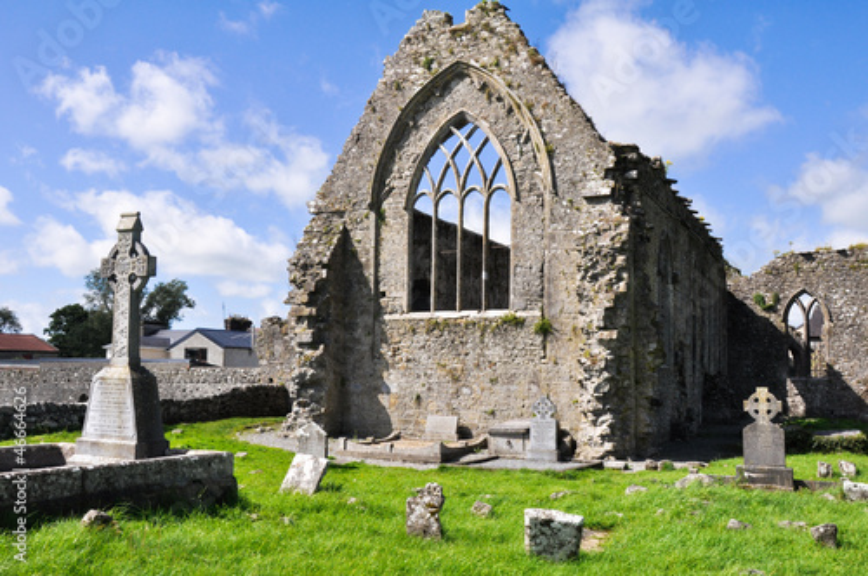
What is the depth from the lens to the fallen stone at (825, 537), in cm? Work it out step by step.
Opposite edges: (810, 532), (838, 532)
True size across the view ≈ 25.6 cm
Apparent size = 838 - 810 = 28 px
Focal length ≈ 750 px
Distance = focal length * true size / apparent size = 750 * 25.6 / 28 = 685.7 cm
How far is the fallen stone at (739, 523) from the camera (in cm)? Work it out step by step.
Opposite edges: (726, 524), (749, 525)
True size across the view ≈ 23.2 cm
Apparent size = sqrt((749 - 726)^2 + (525 - 524)^2) = 23 px
Distance = focal length * true size / apparent size = 750 * 23.2 / 23 = 756.5 cm
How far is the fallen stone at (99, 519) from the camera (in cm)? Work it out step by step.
Opposite edges: (81, 520), (113, 518)
True size across the view ≈ 25.2 cm
Apparent size = sqrt((113 - 81)^2 + (520 - 518)^2) = 32 px
Distance = focal length * true size / apparent size = 750 * 25.2 / 32 = 590.6 cm
